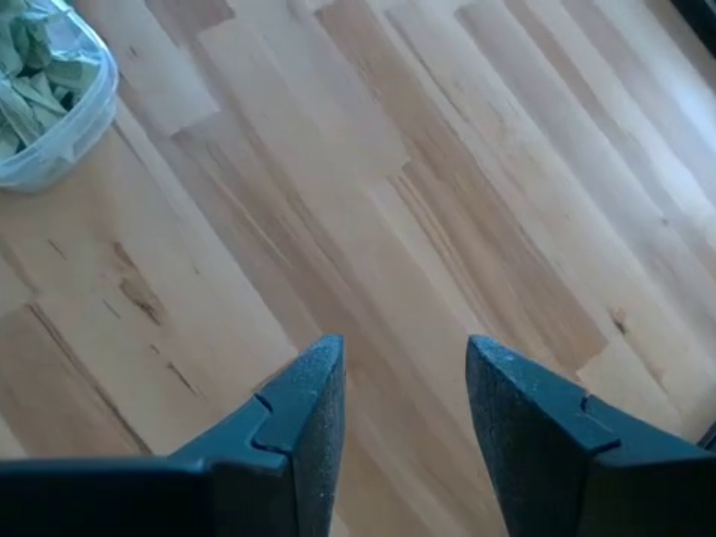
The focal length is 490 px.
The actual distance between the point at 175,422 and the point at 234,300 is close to 69mm.
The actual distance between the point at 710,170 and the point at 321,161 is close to 298mm.
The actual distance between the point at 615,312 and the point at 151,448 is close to 289mm.
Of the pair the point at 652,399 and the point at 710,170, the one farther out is the point at 710,170.
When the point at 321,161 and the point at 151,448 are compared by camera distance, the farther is the point at 321,161.
